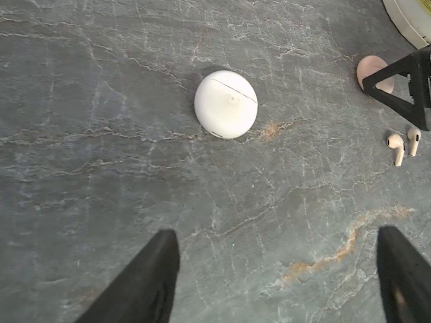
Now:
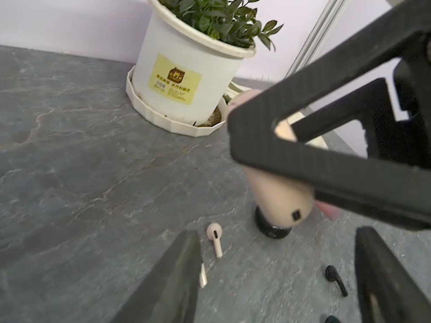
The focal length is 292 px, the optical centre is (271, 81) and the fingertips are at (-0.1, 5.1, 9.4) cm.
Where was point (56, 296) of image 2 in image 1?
[320, 104]
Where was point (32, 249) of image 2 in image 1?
[312, 66]
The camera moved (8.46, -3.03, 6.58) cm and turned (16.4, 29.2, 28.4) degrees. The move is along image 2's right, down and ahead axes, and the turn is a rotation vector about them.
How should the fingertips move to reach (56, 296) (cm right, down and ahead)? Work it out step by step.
Same point in image 1: (320, 104)
Lens distortion: small
With the camera's turn undone = (320, 104) rotated by (-16.4, -29.2, -28.4) degrees = (199, 203)
Shift in x = 199 - 56 = 143 px
Pixels from centre = 199 - 271 = -72 px
Depth = (focal length × move right - pixels from centre × move ahead) / shift = (292 × 8.46 - (-72) × 6.58) / 143 = (2470.32 - (-473.76)) / 143 = 2944.08 / 143 = 20.6 cm
Right of the camera ≈ -15.4 cm
Down from the camera ≈ 14.3 cm
From the fingertips = (right, down, depth) - fingertips = (-15.4, 14.3, 20.6) - (-0.1, 5.1, 9.4) = (-15.3, 9.2, 11.2) cm
Between the fingers? no
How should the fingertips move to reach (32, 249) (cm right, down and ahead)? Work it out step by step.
Same point in image 1: (312, 66)
Lens distortion: small
With the camera's turn undone = (312, 66) rotated by (-16.4, -29.2, -28.4) degrees = (171, 171)
Shift in x = 171 - 32 = 139 px
Pixels from centre = 171 - 271 = -100 px
Depth = (focal length × move right - pixels from centre × move ahead) / shift = (292 × 8.46 - (-100) × 6.58) / 139 = (2470.32 - (-658)) / 139 = 3128.32 / 139 = 22.5 cm
Right of the camera ≈ -18.6 cm
Down from the camera ≈ 12.2 cm
From the fingertips = (right, down, depth) - fingertips = (-18.6, 12.2, 22.5) - (-0.1, 5.1, 9.4) = (-18.5, 7.1, 13.1) cm
Between the fingers? no
